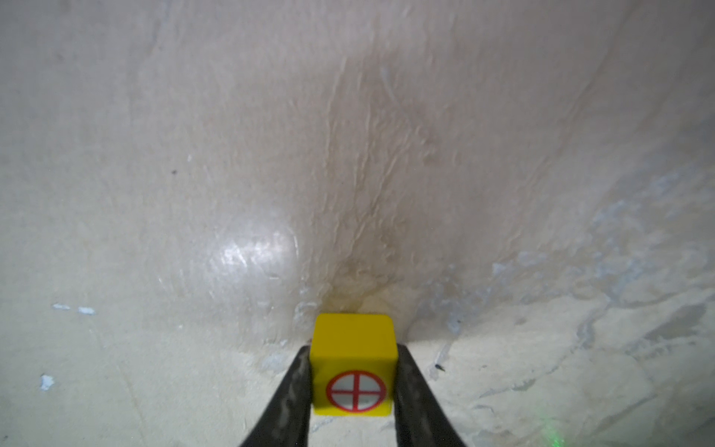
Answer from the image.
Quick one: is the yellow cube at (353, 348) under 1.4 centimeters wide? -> No
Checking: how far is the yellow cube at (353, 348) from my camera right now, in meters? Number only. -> 0.09
